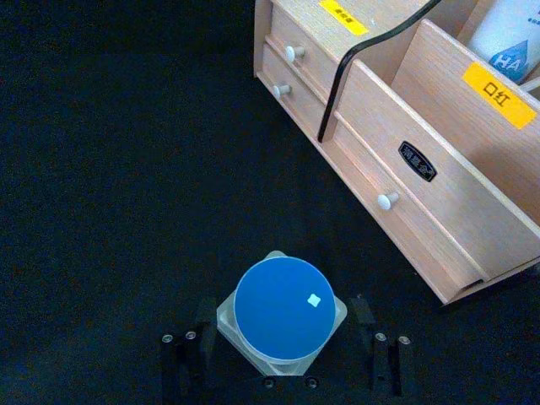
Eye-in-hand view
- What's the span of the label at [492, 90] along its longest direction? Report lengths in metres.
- I make the label at [492, 90] about 0.050 m.
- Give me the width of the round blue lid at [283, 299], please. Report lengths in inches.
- 2.0 in or so.
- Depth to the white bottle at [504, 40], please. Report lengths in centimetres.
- The white bottle at [504, 40] sits about 20.2 cm away.
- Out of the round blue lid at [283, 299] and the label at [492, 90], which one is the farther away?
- The more distant is the label.
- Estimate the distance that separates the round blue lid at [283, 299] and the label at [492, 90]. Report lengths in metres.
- Close to 0.182 m.
